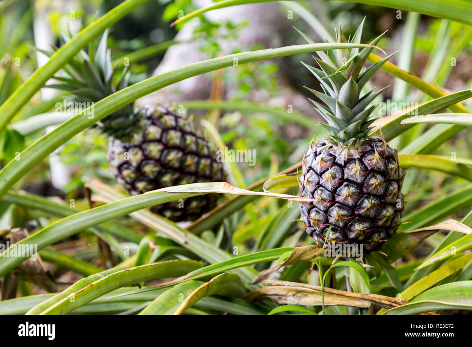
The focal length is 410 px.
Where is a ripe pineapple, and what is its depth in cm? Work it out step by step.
Position in the image: (349, 158)
Opposite edges: (340, 28), (355, 243)
Span in pixels = sqrt((355 - 340)^2 + (243 - 28)^2) = 216 px
Actual span: about 25.8 cm
Distance = focal length * actual span / span in pixels = 410 * 25.8 / 216 = 49.0 cm
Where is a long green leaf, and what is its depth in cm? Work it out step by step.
Position in the image: (117, 282)
Opposite edges: (39, 312), (201, 263)
Span in pixels = sqrt((201 - 39)^2 + (312 - 263)^2) = 169 px
Actual span: about 20.2 cm
Distance = focal length * actual span / span in pixels = 410 * 20.2 / 169 = 49.0 cm
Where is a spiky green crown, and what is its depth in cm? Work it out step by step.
Position in the image: (345, 90)
Opposite edges: (340, 25), (345, 146)
Span in pixels = sqrt((345 - 340)^2 + (146 - 25)^2) = 121 px
Actual span: about 14.6 cm
Distance = focal length * actual span / span in pixels = 410 * 14.6 / 121 = 49.5 cm
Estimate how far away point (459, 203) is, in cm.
62.0
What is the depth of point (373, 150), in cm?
48.9
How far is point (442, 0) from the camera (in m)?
0.462
